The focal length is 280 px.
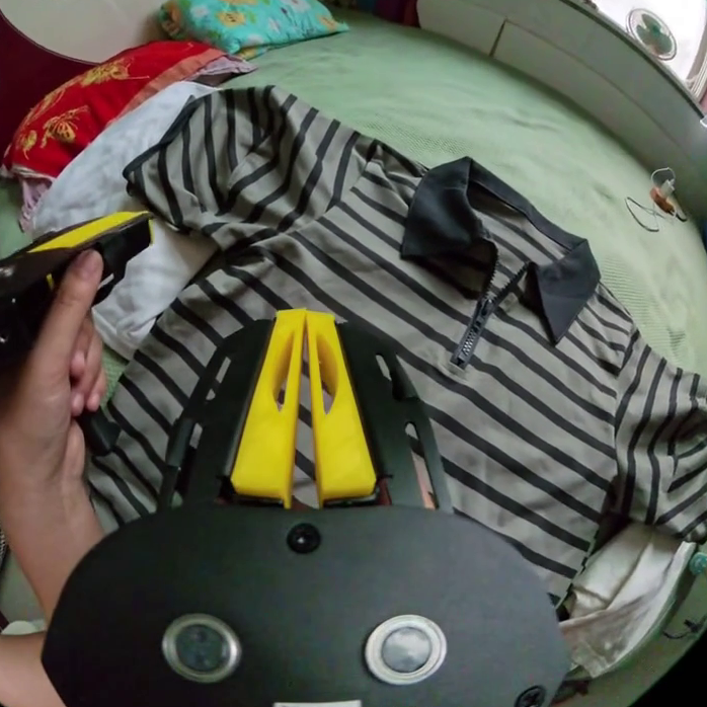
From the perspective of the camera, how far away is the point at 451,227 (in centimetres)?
32.6

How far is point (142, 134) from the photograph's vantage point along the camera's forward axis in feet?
0.866

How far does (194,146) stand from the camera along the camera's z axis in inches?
11.12

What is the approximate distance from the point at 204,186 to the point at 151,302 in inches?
6.61

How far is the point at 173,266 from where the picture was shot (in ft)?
0.943

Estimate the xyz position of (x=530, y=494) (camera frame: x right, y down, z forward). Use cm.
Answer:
(21.0, 16.8, 27.9)

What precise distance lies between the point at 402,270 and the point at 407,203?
11.6 cm

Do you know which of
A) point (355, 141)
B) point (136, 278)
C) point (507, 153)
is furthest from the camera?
point (507, 153)

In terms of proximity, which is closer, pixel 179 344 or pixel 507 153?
pixel 179 344

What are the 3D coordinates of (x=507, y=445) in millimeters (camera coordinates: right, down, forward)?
(180, 108, 297)

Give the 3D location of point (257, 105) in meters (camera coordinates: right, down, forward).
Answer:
(-0.133, -0.368, 0.301)

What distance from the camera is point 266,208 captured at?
12.17 inches

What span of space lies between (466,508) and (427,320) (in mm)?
220

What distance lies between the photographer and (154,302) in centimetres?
28.0

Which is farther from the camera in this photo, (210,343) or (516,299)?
(516,299)

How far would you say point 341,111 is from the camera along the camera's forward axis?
0.437 meters

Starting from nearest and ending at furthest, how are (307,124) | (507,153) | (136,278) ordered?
(136,278), (307,124), (507,153)

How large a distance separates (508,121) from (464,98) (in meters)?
0.135

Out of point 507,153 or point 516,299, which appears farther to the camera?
point 507,153

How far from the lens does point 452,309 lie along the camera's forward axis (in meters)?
0.338

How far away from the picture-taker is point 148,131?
267mm

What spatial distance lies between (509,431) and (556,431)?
0.230 ft

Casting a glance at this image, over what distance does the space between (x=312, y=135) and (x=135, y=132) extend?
11.35 inches
